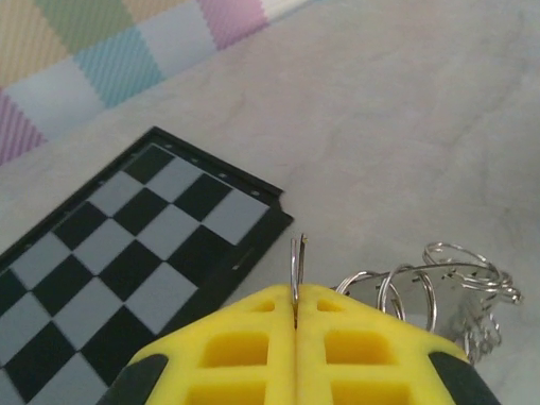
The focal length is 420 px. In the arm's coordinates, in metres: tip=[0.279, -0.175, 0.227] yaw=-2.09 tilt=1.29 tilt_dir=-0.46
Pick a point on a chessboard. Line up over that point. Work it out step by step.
Chessboard: at (146, 250)
Spot straight below the gripper: below the image
Gap right in the image ≈ -0.153 m
Gap up in the image ≈ 0.144 m
Image right, in the arm's axes = (cos(yaw), sin(yaw)) = (cos(-2.09), sin(-2.09)) = (-0.496, -0.868)
Image up, in the arm's axes = (-sin(yaw), cos(yaw)) = (0.868, -0.496)
Move = gap right × image right + gap up × image up = -0.153 × (-0.496, -0.868) + 0.144 × (0.868, -0.496) = (0.201, 0.061) m
Goal = tip + move = (0.279, -0.175) + (0.201, 0.061) = (0.480, -0.114) m
Distance to move = √(0.201² + 0.061²) = 0.210 m
Lined up to begin with (within 0.02 m)? 0.210 ≥ 0.02, so no
